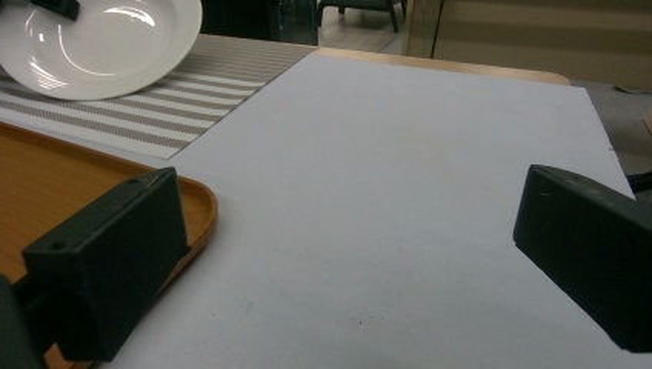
depth reading for the plate at pixel (x=100, y=42) (centimeters):
37.7
the spot at pixel (x=203, y=120) distance from viewpoint (centimeters):
29.4
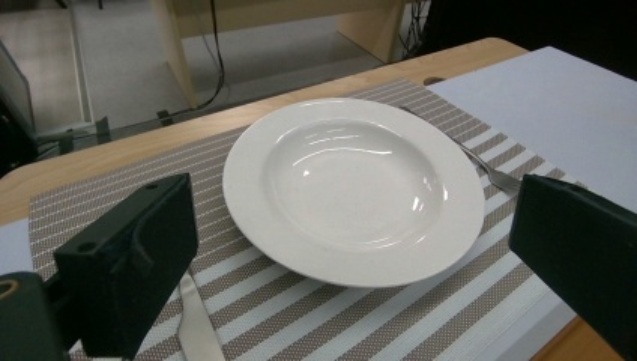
depth reading for the fork at pixel (x=489, y=170) (centimeters):
33.2
the striped placemat at pixel (x=337, y=316) distance from viewpoint (centimeters):
22.2
